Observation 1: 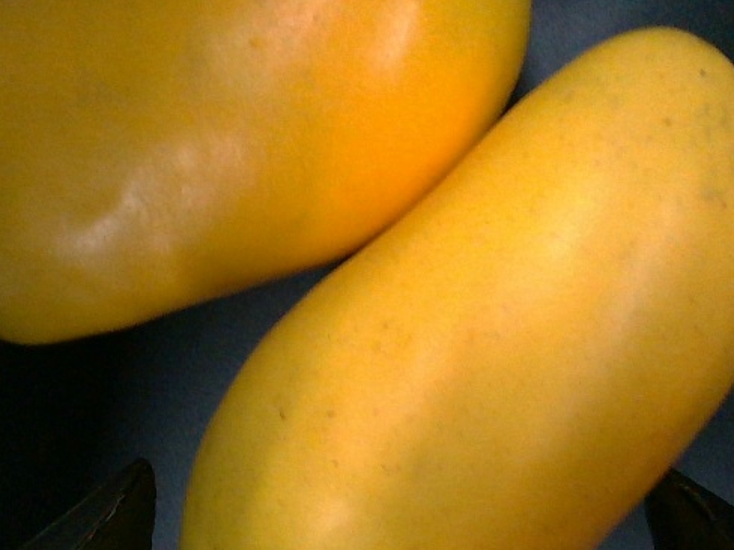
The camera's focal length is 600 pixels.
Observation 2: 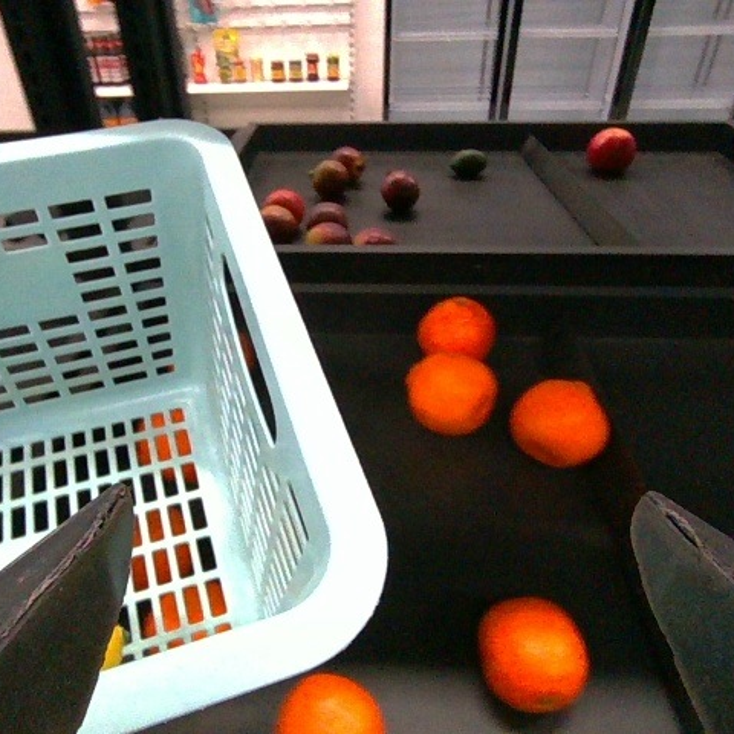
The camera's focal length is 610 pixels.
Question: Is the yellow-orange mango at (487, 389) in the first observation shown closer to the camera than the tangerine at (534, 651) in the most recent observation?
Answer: yes

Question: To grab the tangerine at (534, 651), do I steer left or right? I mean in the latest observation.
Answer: right

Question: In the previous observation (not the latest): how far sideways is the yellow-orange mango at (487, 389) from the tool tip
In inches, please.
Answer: right by 0.3

